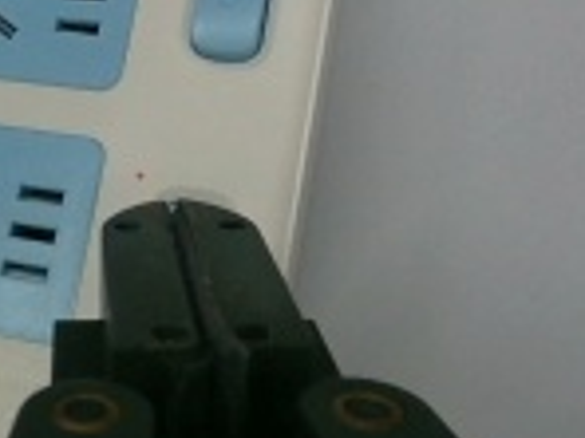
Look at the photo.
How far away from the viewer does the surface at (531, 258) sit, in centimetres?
Maybe 16.1 centimetres.
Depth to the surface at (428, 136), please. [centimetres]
I'd estimate 16.6 centimetres.
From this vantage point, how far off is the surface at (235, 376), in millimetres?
I'd say 79 millimetres.
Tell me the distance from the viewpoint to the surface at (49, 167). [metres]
I'd say 0.135 metres.
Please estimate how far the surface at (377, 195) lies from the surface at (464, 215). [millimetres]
~15 millimetres
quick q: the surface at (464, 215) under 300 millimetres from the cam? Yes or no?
yes
